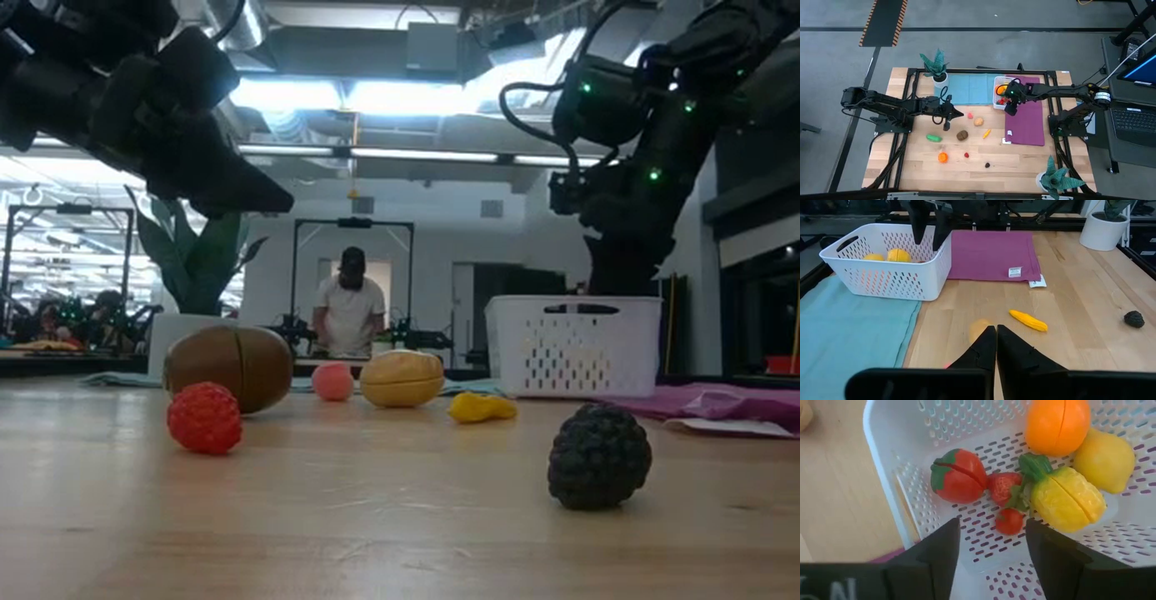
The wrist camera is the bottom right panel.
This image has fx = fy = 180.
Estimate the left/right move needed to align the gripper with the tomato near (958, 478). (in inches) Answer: Left 1.0 in.
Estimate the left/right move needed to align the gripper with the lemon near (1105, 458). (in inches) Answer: Right 3.8 in.
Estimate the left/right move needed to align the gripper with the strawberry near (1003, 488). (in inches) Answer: Right 0.4 in.
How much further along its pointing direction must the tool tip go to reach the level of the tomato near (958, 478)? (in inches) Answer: 1.4 in.
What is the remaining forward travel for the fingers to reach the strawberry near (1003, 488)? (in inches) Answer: 1.8 in.
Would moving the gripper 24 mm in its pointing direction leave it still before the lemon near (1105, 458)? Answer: Yep.
